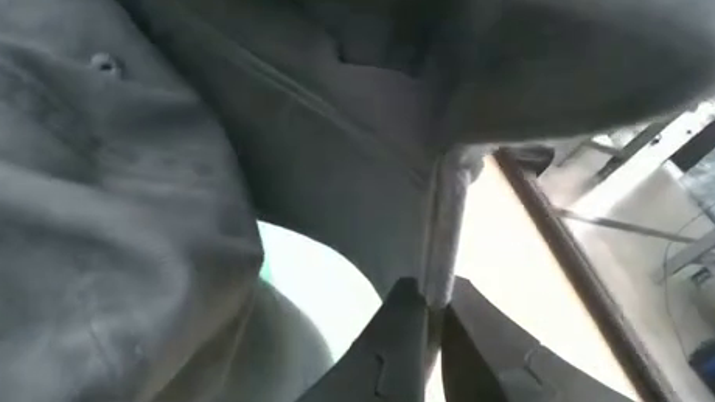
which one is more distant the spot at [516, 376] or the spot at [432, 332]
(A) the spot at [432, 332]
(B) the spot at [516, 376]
A
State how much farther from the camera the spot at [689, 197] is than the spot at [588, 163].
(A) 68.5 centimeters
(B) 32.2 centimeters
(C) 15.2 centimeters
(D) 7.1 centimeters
A
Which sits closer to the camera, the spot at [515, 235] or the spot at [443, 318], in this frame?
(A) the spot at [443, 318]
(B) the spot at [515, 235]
A
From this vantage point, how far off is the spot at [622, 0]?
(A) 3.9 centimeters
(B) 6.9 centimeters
B
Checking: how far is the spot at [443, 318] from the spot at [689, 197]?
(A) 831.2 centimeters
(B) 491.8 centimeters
B
